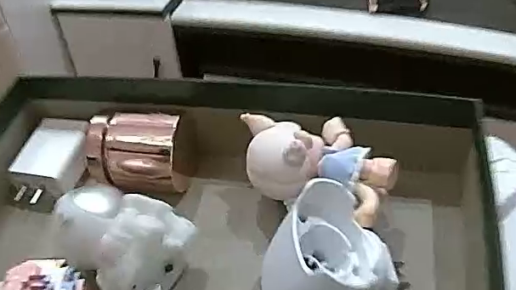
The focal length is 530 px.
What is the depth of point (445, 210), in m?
0.273
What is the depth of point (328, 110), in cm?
28.0
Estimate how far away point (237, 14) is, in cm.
105.1
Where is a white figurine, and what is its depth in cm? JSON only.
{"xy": [135, 243], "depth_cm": 23.1}
